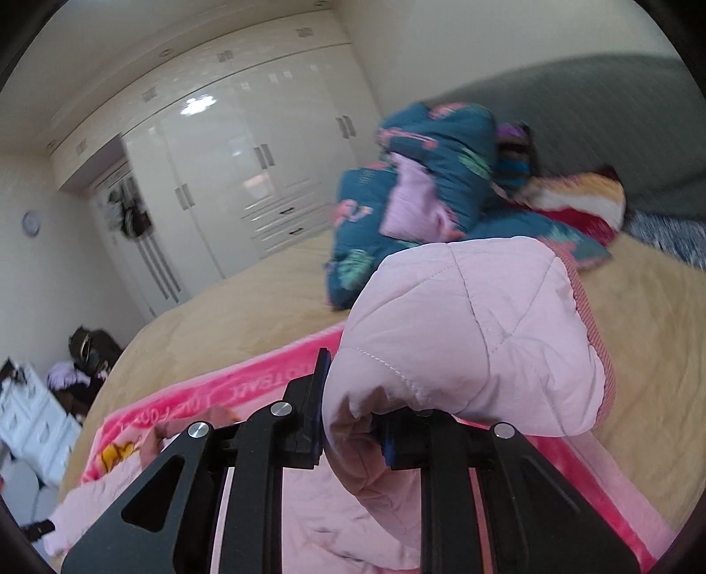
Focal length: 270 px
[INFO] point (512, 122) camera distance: 89.1 cm
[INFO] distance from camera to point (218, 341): 81.2 cm
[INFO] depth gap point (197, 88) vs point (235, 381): 108.8 cm
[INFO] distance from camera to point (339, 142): 224.8 cm
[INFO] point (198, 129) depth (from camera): 180.5 cm
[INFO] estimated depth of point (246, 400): 48.1 cm
